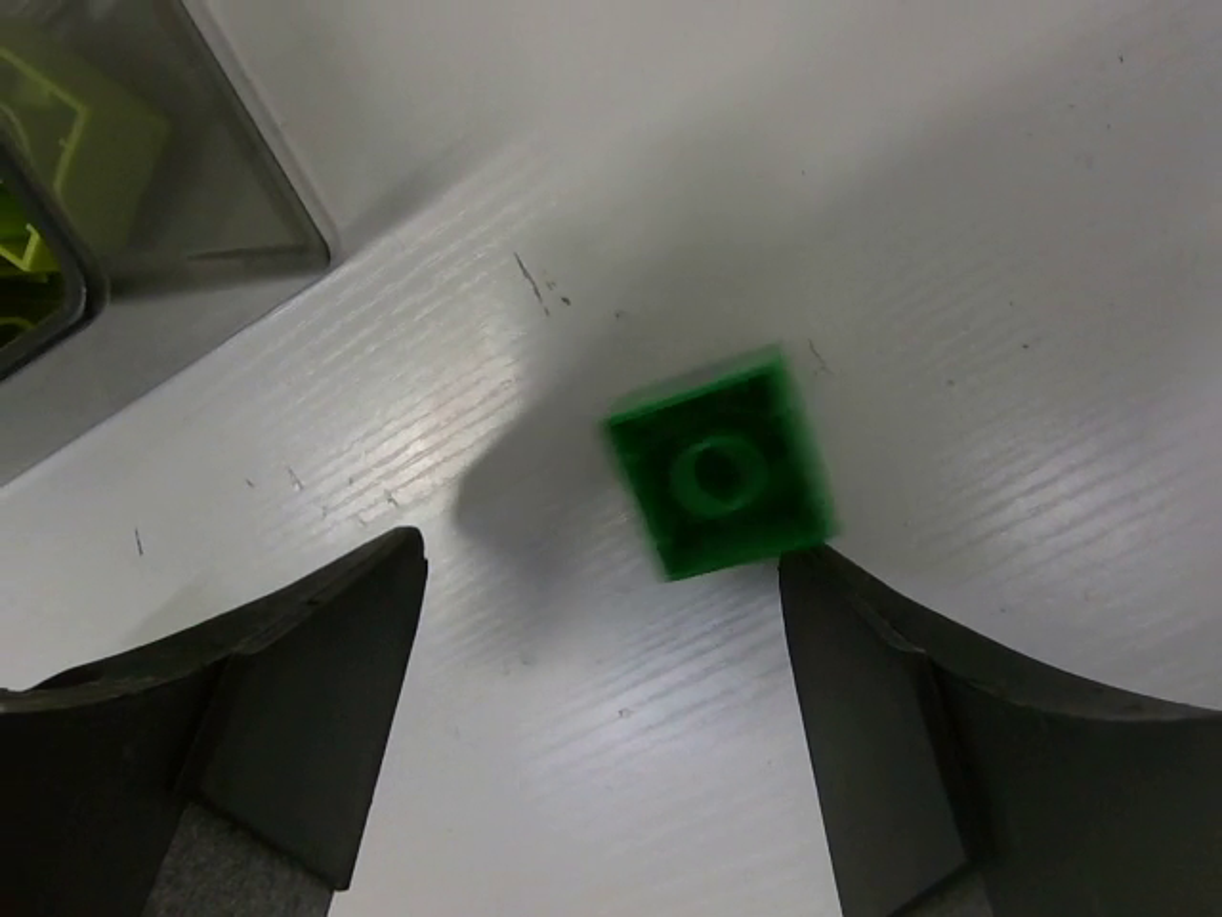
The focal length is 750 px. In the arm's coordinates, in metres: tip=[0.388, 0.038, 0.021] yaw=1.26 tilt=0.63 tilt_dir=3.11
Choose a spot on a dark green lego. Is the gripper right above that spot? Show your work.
Dark green lego: at (715, 449)
Spot straight below the gripper: (606, 537)
Gap right in the image ≈ 0.023 m
Gap up in the image ≈ 0.023 m
Image right, in the arm's axes = (cos(yaw), sin(yaw)) = (cos(1.26), sin(1.26)) = (0.306, 0.952)
Image up, in the arm's axes = (-sin(yaw), cos(yaw)) = (-0.952, 0.306)
Move = gap right · image right + gap up · image up = 0.023 · (0.306, 0.952) + 0.023 · (-0.952, 0.306) = (-0.015, 0.029) m
Target = tip + move = (0.388, 0.038) + (-0.015, 0.029) = (0.373, 0.067) m
Length of the move = √((-0.015)² + 0.029²) = 0.033 m
Lined up (within 0.02 m)? 0.033 ≥ 0.02, so no
